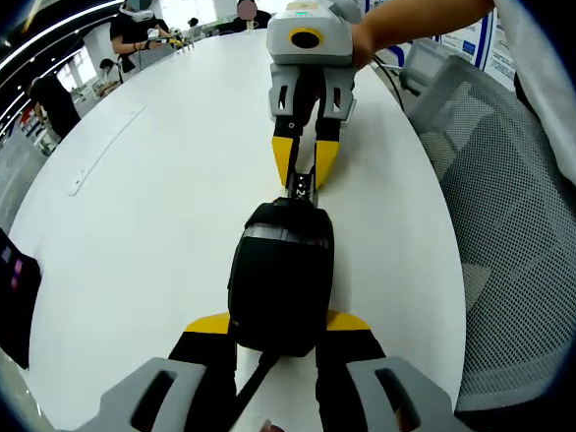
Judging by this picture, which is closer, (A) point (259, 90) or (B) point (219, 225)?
(B) point (219, 225)

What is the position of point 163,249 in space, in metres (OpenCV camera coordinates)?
(-0.124, 0.033, 0.180)

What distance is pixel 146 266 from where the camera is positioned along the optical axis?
170 mm

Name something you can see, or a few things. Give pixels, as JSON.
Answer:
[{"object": "grey mesh chair", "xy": [510, 204]}]

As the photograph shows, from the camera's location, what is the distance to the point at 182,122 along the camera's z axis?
12.15 inches

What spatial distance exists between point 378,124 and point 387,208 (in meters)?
0.159

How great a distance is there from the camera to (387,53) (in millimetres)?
2304

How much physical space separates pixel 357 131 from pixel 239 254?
0.259m

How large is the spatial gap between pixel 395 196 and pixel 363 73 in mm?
410

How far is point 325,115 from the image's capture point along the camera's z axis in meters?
0.180

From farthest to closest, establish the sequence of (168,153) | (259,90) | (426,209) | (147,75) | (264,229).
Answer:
(147,75) → (259,90) → (168,153) → (426,209) → (264,229)

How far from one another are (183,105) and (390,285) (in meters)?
0.463

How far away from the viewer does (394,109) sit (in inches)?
12.08

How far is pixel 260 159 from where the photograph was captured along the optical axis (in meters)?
0.238

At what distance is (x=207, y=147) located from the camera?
0.260 metres

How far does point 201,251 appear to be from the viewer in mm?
178

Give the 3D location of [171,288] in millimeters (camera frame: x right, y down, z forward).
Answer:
(-105, 66, 159)

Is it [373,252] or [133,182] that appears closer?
[373,252]
